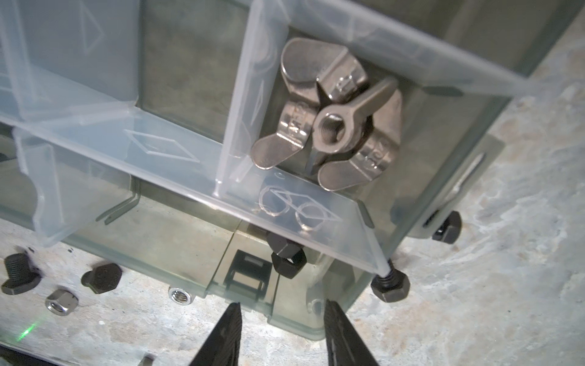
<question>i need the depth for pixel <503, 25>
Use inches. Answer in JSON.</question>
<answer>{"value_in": 3.5}</answer>
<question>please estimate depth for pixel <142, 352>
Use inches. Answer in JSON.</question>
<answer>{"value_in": 10.1}</answer>
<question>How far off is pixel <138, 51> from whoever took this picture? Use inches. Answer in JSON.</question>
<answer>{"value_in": 4.4}</answer>
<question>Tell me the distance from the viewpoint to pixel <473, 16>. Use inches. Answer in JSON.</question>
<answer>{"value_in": 3.5}</answer>
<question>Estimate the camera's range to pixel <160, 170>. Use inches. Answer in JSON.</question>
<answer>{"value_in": 3.2}</answer>
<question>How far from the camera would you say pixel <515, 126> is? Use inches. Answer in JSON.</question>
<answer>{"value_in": 4.1}</answer>
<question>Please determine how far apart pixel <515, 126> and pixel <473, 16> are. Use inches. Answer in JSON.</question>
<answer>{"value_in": 2.2}</answer>
